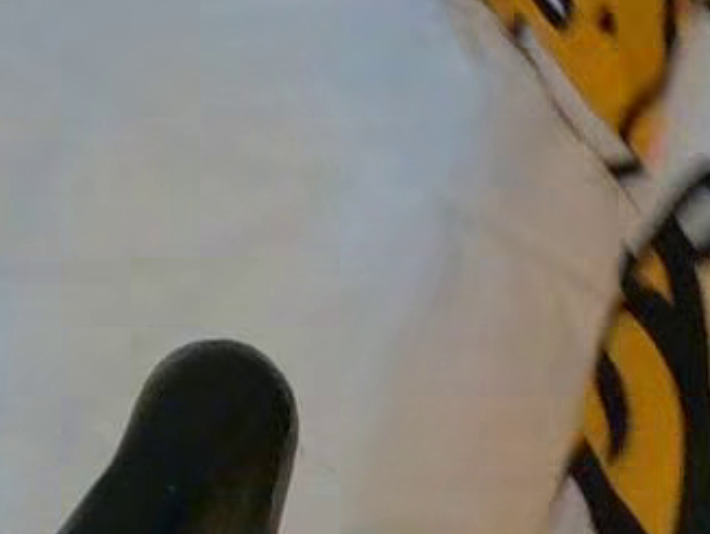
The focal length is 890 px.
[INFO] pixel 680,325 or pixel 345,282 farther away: pixel 345,282
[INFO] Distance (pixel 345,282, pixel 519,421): 0.06 meters
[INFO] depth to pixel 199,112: 0.28 meters
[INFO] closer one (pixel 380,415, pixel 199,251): pixel 380,415
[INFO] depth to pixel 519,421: 0.21 meters
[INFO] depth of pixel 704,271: 0.16 meters
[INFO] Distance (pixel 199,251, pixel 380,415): 0.07 meters
